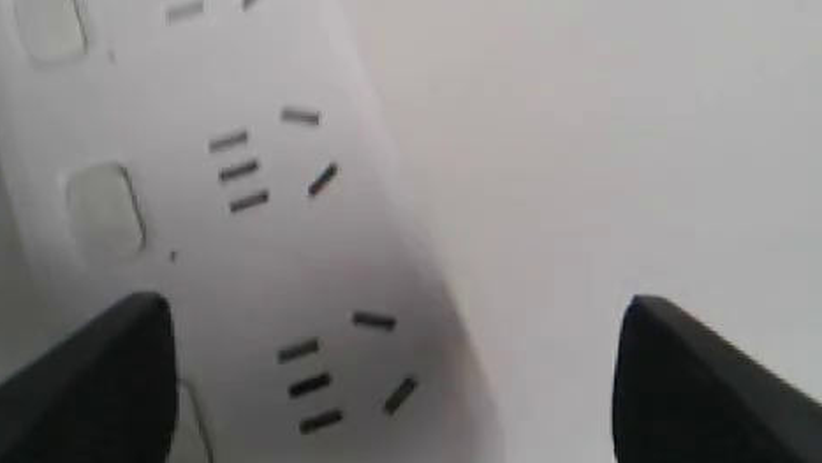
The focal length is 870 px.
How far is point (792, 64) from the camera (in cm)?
19.8
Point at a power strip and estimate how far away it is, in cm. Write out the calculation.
Pixel: (196, 152)
Endpoints: (18, 222), (377, 114)
Size in the image = √((377 - 18)² + (222 - 114)²) = 375 px
Real size ≈ 6.9 cm
Distance = focal length × real size / size in the image = 870 × 6.9 / 375 = 16.0 cm
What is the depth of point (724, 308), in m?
0.18
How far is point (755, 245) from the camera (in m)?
0.19
